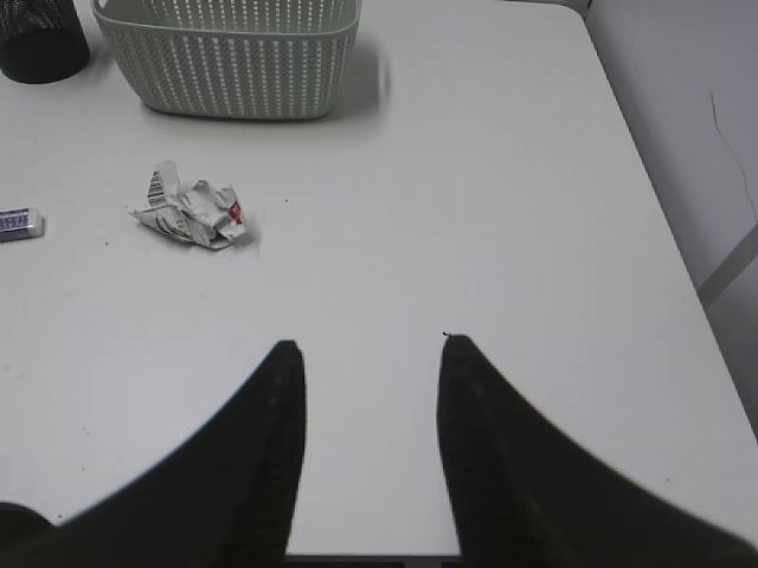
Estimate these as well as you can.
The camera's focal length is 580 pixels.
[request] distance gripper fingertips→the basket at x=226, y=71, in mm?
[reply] ~397 millimeters.
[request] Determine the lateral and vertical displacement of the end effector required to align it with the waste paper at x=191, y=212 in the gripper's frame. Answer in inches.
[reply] 4.9 inches left, then 2.6 inches down.
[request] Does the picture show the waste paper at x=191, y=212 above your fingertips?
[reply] Yes.
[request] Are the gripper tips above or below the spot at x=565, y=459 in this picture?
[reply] Above.
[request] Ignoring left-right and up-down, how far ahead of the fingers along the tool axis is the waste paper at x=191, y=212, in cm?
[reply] ~29.2 centimeters.
